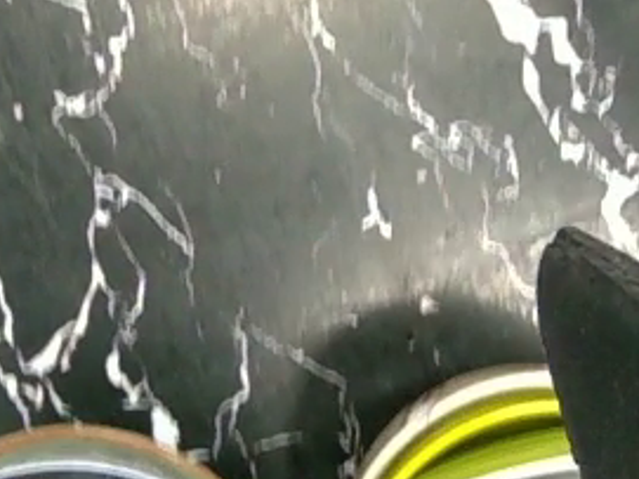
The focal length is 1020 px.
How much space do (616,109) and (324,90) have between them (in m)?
0.099

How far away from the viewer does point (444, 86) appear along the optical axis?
0.343 m

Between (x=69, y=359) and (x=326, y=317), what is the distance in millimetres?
88

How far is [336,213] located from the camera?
34.6 centimetres

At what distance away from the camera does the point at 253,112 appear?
13.38 inches

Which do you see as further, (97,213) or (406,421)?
(97,213)

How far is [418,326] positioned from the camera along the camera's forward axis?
352 mm

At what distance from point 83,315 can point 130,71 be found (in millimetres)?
83

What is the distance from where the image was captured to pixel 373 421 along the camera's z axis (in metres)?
0.355

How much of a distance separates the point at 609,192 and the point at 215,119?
13.5 cm

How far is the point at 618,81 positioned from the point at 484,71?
46 mm

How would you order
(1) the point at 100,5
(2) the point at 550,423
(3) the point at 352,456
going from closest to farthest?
1. (2) the point at 550,423
2. (1) the point at 100,5
3. (3) the point at 352,456

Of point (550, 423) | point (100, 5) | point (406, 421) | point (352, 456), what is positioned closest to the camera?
point (550, 423)

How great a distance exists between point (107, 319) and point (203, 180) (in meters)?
0.057

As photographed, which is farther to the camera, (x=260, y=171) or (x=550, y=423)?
(x=260, y=171)

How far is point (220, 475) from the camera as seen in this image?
353 millimetres

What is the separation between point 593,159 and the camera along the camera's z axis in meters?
0.350

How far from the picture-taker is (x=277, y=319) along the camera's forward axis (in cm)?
34.9

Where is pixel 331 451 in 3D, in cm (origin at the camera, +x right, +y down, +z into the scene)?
(0.3, 7.0, 35.5)

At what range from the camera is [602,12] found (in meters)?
0.344

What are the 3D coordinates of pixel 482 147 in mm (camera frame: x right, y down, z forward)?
(54, -31, 347)

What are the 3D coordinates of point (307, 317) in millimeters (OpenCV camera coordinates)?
(-5, 25, 349)
